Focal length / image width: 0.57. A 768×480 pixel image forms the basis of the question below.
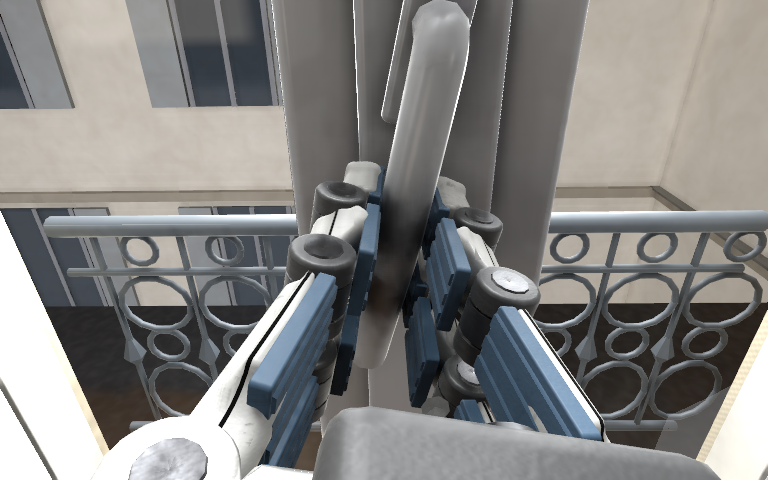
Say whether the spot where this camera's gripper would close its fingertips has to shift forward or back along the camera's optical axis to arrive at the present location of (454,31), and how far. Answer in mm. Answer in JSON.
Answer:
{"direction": "back", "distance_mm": 32}

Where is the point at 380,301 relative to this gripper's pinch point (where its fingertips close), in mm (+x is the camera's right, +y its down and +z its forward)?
(-4, 16, 1)

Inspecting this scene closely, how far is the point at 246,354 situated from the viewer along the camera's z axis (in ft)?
0.232

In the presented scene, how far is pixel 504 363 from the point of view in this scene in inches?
3.49

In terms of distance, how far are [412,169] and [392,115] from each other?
0.043m

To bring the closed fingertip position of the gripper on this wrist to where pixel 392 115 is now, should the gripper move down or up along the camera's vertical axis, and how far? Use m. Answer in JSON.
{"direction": "up", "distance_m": 0.051}

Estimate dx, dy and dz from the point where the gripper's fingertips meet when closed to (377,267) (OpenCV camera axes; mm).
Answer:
(-5, 4, -6)

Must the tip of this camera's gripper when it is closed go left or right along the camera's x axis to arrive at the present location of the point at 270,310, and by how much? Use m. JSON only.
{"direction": "left", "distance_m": 0.025}

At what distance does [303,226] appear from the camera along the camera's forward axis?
0.208 meters

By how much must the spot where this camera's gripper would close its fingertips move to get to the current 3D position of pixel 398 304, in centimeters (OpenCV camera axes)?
(0.2, 1.7, 0.4)

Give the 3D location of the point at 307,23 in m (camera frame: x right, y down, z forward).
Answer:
(-0.029, -0.081, 0.167)

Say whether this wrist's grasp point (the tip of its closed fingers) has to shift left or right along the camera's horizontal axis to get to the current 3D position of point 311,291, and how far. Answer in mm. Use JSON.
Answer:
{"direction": "left", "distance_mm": 17}

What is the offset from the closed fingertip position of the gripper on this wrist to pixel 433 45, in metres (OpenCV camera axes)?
(0.010, -0.057, -0.032)

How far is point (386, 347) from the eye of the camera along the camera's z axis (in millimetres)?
169

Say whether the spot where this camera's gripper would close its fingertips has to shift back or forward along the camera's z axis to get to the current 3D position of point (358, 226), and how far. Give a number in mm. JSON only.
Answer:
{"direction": "back", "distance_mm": 38}

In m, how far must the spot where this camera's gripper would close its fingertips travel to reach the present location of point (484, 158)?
0.060

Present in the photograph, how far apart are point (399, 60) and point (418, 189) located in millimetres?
53

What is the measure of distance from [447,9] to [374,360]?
0.121 m

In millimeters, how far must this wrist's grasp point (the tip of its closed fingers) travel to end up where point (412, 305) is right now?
18

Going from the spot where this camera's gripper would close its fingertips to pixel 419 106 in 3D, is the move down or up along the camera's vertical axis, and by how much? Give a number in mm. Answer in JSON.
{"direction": "up", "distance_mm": 42}
